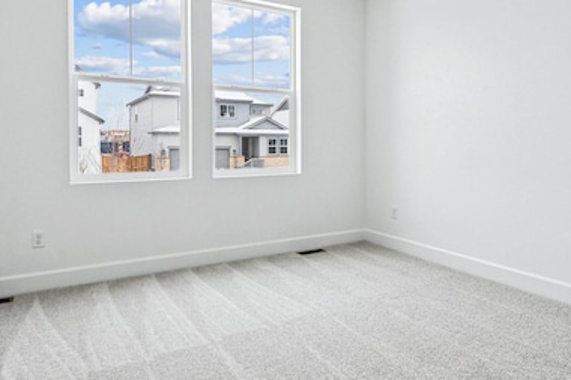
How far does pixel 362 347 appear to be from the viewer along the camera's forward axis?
8.02ft

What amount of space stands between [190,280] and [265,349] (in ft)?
4.52

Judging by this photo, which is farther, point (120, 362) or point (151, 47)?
point (151, 47)

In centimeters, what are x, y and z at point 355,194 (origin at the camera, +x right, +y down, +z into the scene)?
(77, 4, 485)

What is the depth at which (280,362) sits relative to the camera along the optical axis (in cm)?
233

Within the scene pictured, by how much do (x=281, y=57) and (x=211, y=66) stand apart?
0.80m

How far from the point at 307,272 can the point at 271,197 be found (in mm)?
902

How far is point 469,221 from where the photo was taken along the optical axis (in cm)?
363

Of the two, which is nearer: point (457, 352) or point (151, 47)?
point (457, 352)

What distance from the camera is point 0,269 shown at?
3.46 meters

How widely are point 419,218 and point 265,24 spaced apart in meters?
2.39

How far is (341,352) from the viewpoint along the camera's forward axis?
2.41 m

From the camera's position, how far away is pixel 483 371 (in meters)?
2.13

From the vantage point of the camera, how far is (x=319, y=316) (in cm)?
289

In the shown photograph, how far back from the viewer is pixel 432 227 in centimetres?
402

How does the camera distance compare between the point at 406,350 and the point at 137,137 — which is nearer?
the point at 406,350

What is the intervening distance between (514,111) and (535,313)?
1.41m

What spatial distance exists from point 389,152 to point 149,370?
3.00 meters

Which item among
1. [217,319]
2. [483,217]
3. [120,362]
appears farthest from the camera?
[483,217]

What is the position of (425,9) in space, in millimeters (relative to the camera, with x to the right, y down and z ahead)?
(1292, -1656, 3878)

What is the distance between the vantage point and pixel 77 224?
365 centimetres

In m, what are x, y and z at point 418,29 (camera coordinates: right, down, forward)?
(1.25, -1.51, 3.98)

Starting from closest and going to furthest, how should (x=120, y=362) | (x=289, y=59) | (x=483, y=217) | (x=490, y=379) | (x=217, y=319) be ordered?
(x=490, y=379), (x=120, y=362), (x=217, y=319), (x=483, y=217), (x=289, y=59)
